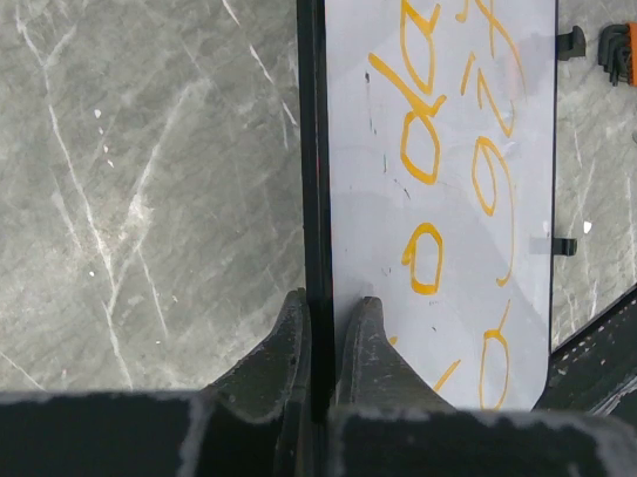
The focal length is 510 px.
Input: Find the distance between pixel (411, 188) and the camera. In cm, please. A rough figure will do.
Output: 17
Input: Am I right that pixel (27, 372) is closer to the camera than the whiteboard at (486, 196), or not? (yes/no)
Output: No
Input: What distance separates pixel (93, 150) from the camera, in cm? A rough figure will do.
Output: 31
Input: distance camera pixel (313, 290)
In cm, please. A rough figure will do.
Output: 13
Input: Pixel (208, 67) and the whiteboard at (486, 196): distance, in cm? A rough figure will do.
Output: 20
